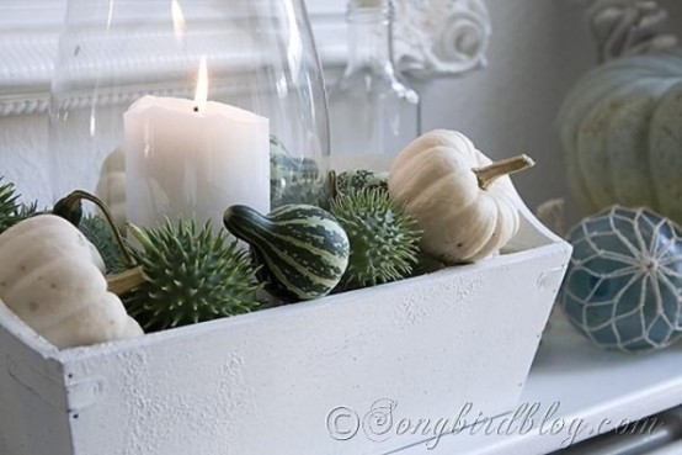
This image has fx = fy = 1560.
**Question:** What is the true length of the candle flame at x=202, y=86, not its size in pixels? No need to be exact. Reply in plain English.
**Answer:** The estimated length of the candle flame at x=202, y=86 is 31 millimeters.

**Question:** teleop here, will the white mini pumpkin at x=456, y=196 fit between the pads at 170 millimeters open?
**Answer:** yes

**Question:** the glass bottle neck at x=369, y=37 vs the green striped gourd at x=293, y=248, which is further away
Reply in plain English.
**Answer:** Of the glass bottle neck at x=369, y=37 and the green striped gourd at x=293, y=248, the one with the larger depth is the glass bottle neck.

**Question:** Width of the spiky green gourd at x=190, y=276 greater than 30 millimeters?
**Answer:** yes

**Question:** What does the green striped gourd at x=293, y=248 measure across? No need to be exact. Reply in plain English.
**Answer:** To fit around the green striped gourd at x=293, y=248, the fingers should spread 51 millimeters.

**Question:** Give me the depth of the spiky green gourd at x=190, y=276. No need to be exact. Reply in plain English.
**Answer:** The camera is separated from the spiky green gourd at x=190, y=276 by 790 millimeters.

